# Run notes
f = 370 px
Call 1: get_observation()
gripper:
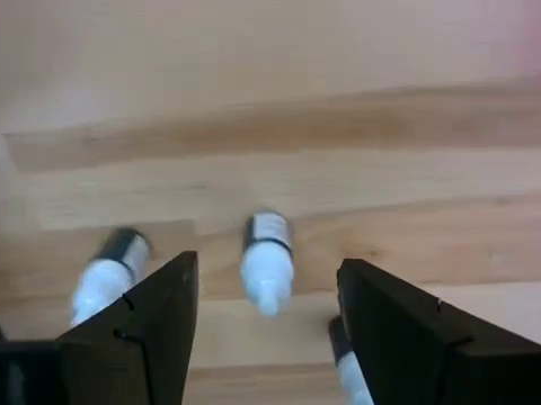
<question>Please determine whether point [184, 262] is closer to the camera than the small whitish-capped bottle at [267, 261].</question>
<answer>yep</answer>
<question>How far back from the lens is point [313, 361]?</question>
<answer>around 18.8 centimetres</answer>
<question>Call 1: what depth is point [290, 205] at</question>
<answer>around 15.0 centimetres</answer>
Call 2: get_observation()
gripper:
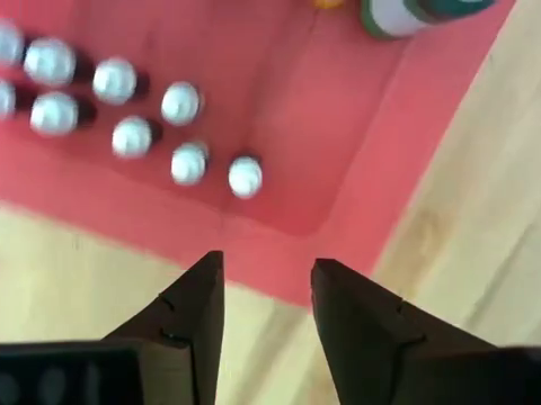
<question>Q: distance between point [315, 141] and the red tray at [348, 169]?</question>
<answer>around 2.8 centimetres</answer>
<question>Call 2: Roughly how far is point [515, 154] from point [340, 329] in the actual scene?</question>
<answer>around 20.5 centimetres</answer>
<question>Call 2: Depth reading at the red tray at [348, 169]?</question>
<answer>around 23.0 centimetres</answer>
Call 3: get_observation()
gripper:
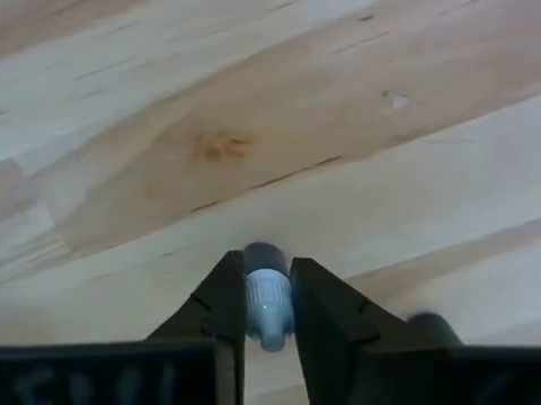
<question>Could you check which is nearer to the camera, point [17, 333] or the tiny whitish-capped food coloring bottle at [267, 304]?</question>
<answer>the tiny whitish-capped food coloring bottle at [267, 304]</answer>
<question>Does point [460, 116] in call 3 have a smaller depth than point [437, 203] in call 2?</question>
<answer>yep</answer>
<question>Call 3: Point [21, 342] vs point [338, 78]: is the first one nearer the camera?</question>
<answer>nope</answer>
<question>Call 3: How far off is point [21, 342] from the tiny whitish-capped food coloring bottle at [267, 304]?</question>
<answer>around 12.3 centimetres</answer>
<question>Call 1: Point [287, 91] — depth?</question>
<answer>around 13.1 centimetres</answer>
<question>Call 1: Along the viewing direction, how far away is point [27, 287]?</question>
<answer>around 16.6 centimetres</answer>
